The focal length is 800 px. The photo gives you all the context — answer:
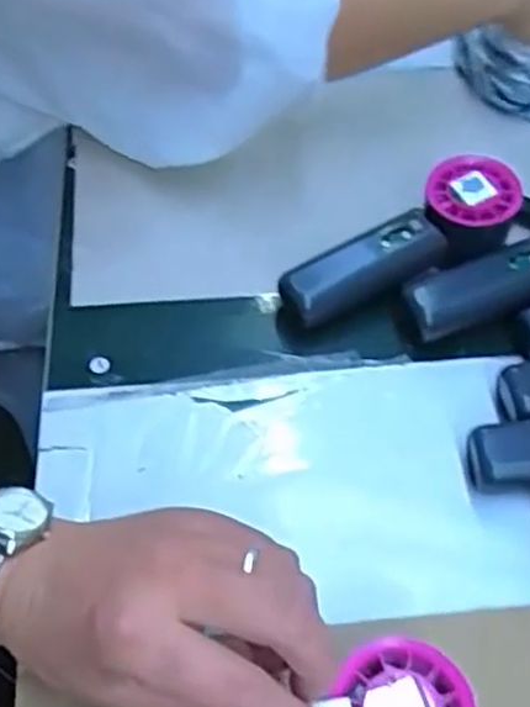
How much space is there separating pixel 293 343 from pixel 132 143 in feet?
0.564

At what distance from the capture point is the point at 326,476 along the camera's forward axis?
0.438 m

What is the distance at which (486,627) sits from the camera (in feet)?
1.264

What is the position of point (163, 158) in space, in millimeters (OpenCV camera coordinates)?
(-67, -127, 525)

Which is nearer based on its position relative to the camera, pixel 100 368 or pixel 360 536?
pixel 360 536

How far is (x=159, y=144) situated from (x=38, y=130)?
0.406 ft

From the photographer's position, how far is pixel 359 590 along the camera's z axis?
15.63 inches

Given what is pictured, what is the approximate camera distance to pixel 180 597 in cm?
28.2

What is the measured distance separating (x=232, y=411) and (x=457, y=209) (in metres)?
0.181

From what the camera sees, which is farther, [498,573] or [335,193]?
[335,193]

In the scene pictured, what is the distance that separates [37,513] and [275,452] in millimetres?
146

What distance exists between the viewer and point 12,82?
51.5 centimetres

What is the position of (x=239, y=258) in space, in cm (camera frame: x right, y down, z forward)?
(-1.9, -7.1, 60.0)

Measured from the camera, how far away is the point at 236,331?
48.6 cm

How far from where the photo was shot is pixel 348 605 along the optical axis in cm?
39.3

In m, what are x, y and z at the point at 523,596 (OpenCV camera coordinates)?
(0.128, 0.120, 0.396)

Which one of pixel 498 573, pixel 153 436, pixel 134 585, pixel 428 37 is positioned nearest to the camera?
pixel 134 585

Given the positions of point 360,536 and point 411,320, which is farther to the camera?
point 411,320

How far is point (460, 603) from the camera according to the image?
0.394 meters

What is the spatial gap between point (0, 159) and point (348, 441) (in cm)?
35.6

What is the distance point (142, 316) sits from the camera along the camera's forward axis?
49.3cm

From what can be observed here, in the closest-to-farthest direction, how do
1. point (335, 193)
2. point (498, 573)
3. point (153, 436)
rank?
point (498, 573), point (153, 436), point (335, 193)

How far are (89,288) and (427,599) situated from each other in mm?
323
